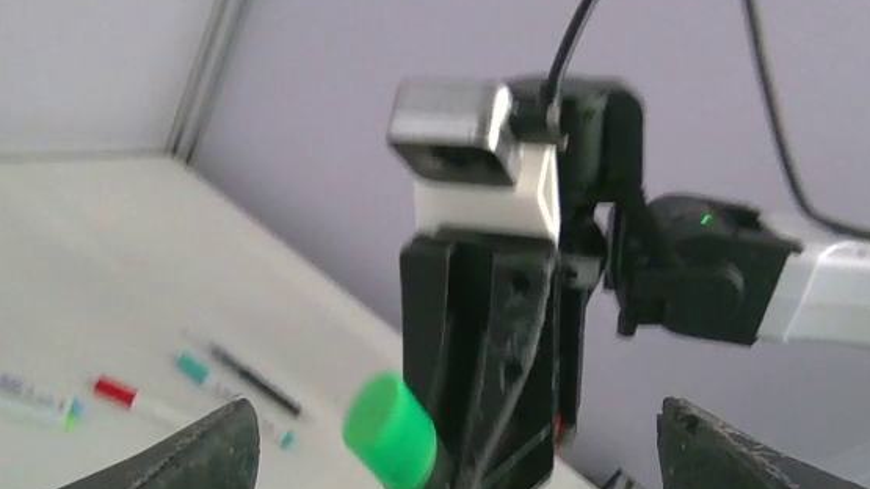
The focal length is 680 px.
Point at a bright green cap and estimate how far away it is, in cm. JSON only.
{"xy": [386, 425], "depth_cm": 19.1}
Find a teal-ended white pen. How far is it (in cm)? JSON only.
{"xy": [192, 367], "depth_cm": 58.0}
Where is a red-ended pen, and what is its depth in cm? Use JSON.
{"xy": [108, 387], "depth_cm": 51.3}
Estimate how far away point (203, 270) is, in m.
0.710
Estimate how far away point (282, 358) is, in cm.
66.2
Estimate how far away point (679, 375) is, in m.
0.759
